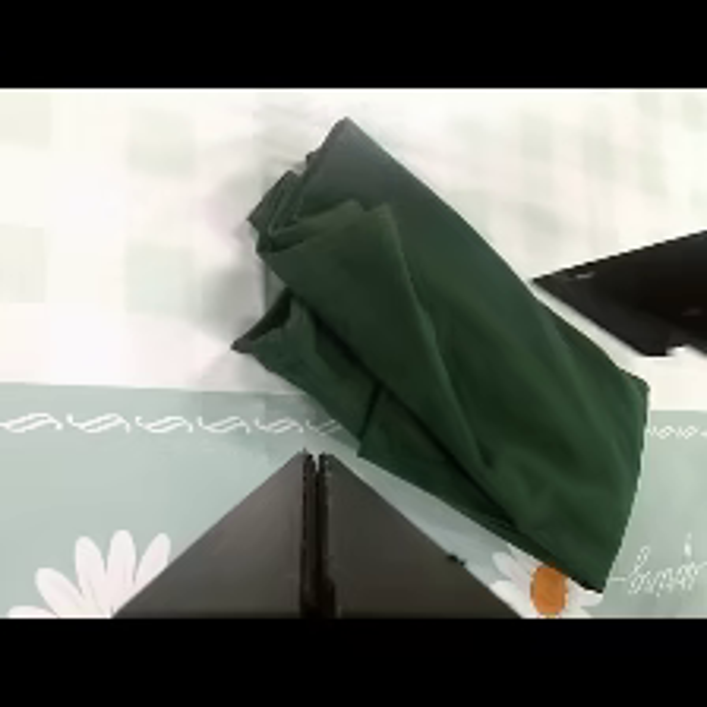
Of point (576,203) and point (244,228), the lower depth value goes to point (244,228).
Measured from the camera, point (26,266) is 36.8cm away.
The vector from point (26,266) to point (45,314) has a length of 2.4cm.
